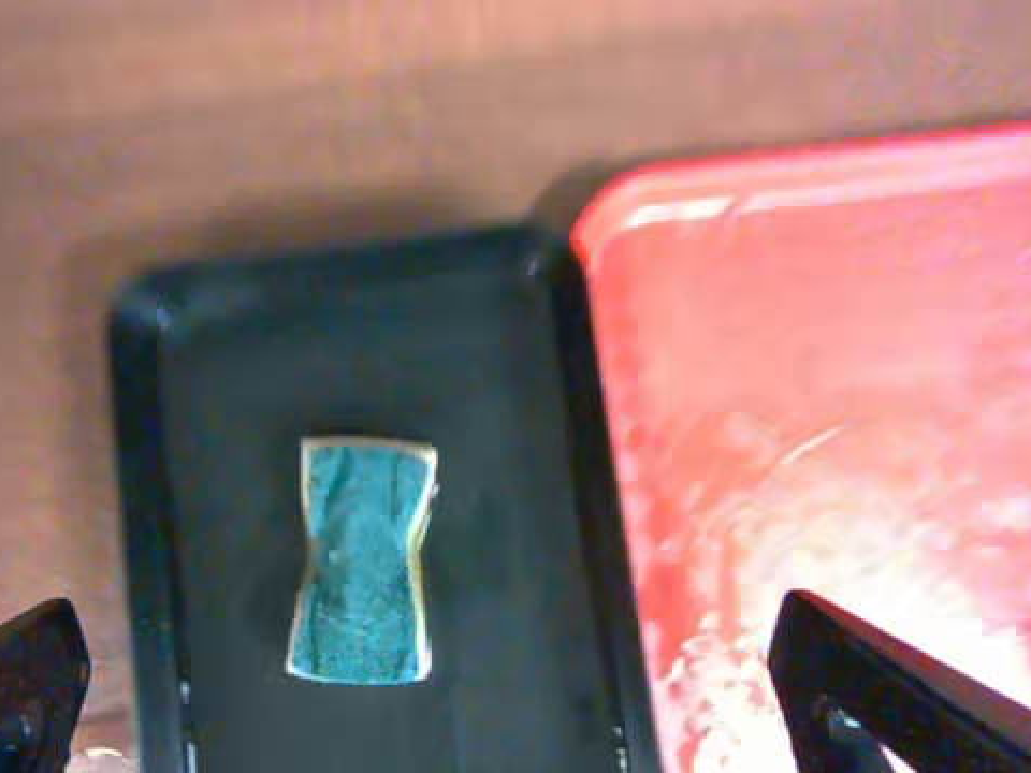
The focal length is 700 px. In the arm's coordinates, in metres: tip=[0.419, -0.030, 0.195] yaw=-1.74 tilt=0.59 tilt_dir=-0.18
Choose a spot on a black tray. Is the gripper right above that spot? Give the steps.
Black tray: pixel (228, 430)
Where the gripper would land: (427, 533)
Offset right in the picture ≈ -0.086 m
Offset up in the picture ≈ 0.042 m
Picture right, in the arm's axes = (cos(yaw), sin(yaw)) = (cos(-1.74), sin(-1.74)) = (-0.168, -0.986)
Picture up, in the arm's axes = (-sin(yaw), cos(yaw)) = (0.986, -0.168)
Move = offset right × picture right + offset up × picture up = -0.086 × (-0.168, -0.986) + 0.042 × (0.986, -0.168) = (0.056, 0.078) m
Goal = tip + move = (0.419, -0.030) + (0.056, 0.078) = (0.475, 0.048) m
Length of the move = √(0.056² + 0.078²) = 0.096 m
Lined up (within 0.02 m)? 0.096 ≥ 0.02, so no
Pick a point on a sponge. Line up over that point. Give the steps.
Sponge: pixel (368, 561)
Where the gripper would land: (427, 533)
Offset right in the picture ≈ -0.023 m
Offset up in the picture ≈ -0.009 m
Picture right, in the arm's axes = (cos(yaw), sin(yaw)) = (cos(-1.74), sin(-1.74)) = (-0.168, -0.986)
Picture up, in the arm's axes = (-sin(yaw), cos(yaw)) = (0.986, -0.168)
Move = offset right × picture right + offset up × picture up = -0.023 × (-0.168, -0.986) + (-0.009) × (0.986, -0.168) = (-0.005, 0.024) m
Goal = tip + move = (0.419, -0.030) + (-0.005, 0.024) = (0.414, -0.006) m
Length of the move = √((-0.005)² + 0.024²) = 0.025 m
Lined up before the move (within 0.02 m)? 0.025 ≥ 0.02, so no
